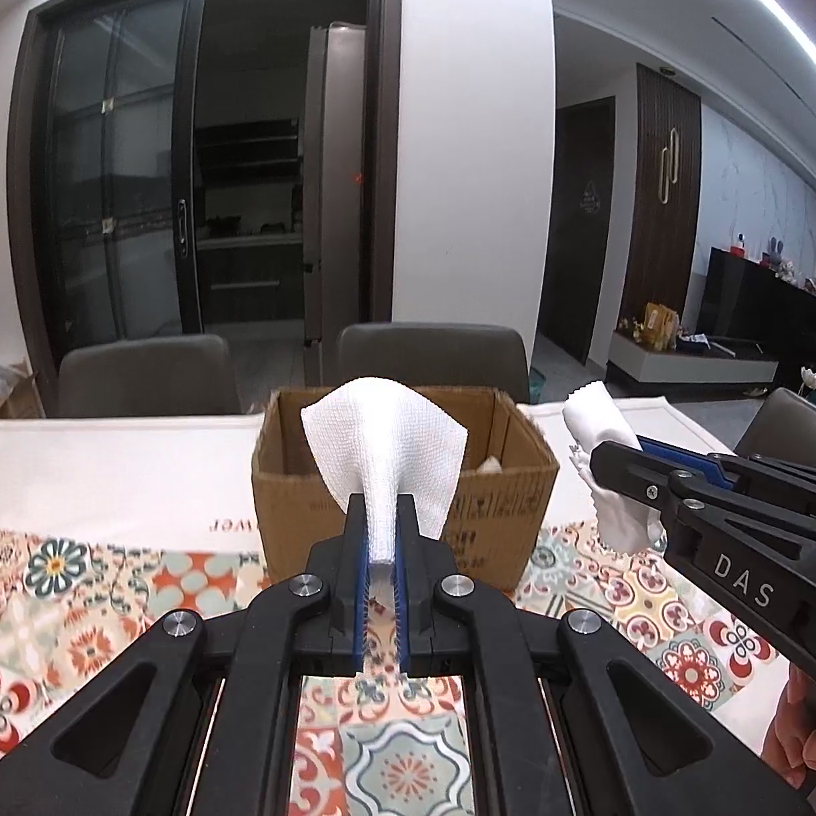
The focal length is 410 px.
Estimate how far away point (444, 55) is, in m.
1.015
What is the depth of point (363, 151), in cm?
130.4
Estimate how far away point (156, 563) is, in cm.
36.6
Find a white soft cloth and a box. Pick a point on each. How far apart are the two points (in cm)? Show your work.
White soft cloth: pixel (383, 441), depth ≈ 13.6 cm
Box: pixel (497, 510), depth ≈ 29.6 cm
Difference across the image ≈ 11.2 cm
Depth difference = 29.6 - 13.6 = 16.0 cm
Distance = sqrt(difference across the image^2 + depth difference^2) = sqrt(11.2^2 + 16.0^2) = 19.5 cm
